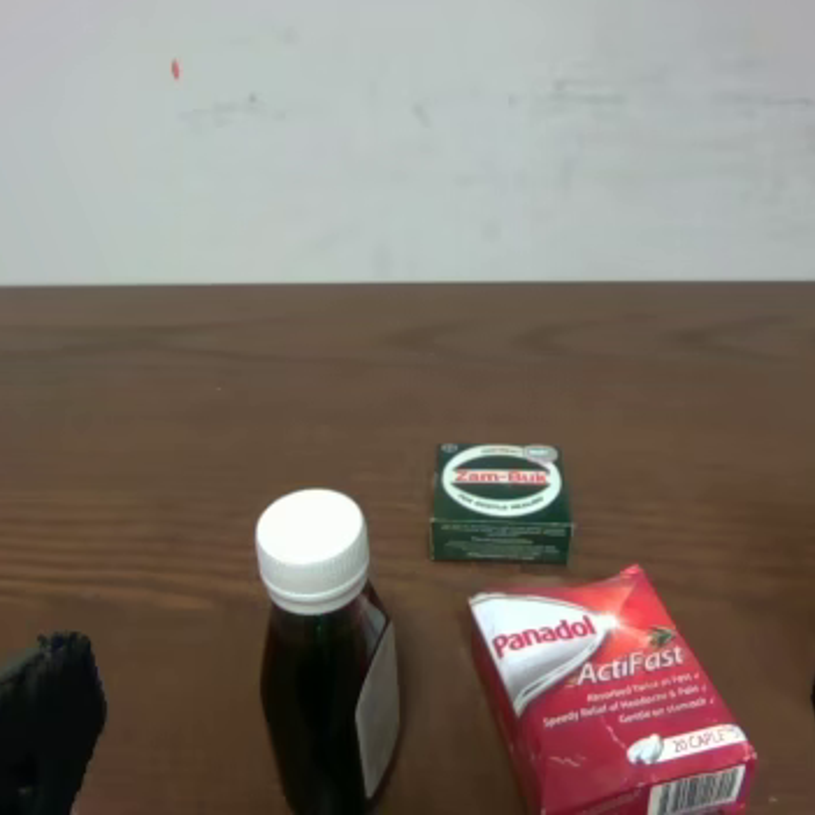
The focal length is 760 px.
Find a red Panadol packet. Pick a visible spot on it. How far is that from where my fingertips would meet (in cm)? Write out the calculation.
Where the fingertips would meet: pixel (432, 666), depth ≈ 9.5 cm
Red Panadol packet: pixel (628, 746), depth ≈ 22.7 cm
Forward = object depth - fingertip depth = 22.7 - 9.5 = 13.2 cm
Right of the fingertips ≈ 5.8 cm
Down from the fingertips ≈ 7.1 cm
Straight-line distance = √(forward² + right² + down²) = √(13.2² + 5.8² + 7.1²) = 16.1 cm
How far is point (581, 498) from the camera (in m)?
0.38
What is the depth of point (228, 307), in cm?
59.2
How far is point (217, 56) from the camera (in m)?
0.54
